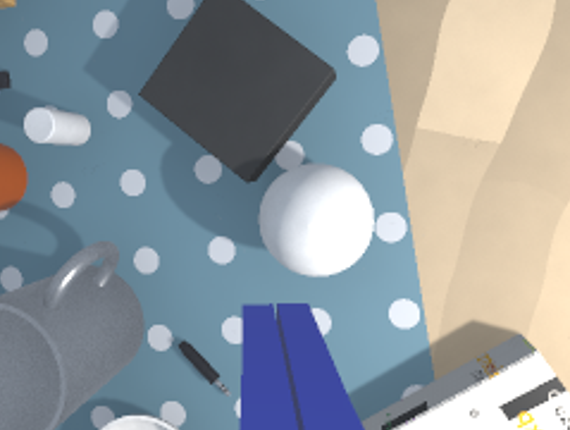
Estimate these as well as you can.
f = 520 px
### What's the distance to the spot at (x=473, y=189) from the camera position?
33.6 cm

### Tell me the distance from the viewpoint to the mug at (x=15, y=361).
33.8 cm

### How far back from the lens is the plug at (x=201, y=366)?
35.9 cm

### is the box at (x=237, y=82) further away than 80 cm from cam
no

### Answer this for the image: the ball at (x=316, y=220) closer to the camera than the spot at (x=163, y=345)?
yes

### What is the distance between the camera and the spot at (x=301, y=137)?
34.4 cm

